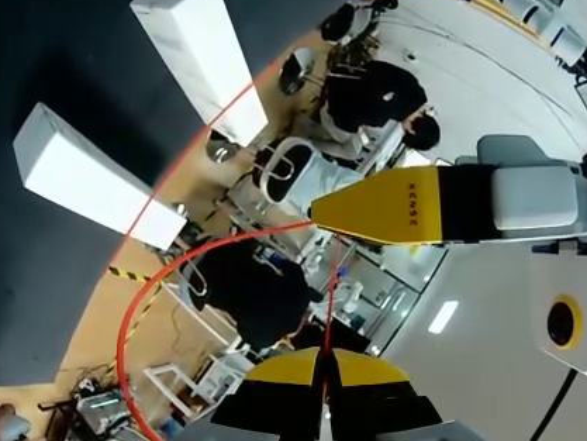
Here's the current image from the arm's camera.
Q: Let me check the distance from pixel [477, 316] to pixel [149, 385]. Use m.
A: 4.03 m
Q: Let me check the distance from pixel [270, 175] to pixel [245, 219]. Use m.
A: 1.04 m
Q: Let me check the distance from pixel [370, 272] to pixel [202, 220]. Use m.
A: 4.63 m
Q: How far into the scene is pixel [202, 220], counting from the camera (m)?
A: 2.12 m
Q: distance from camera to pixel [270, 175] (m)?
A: 1.48 m
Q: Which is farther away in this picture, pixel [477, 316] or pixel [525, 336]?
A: pixel [477, 316]
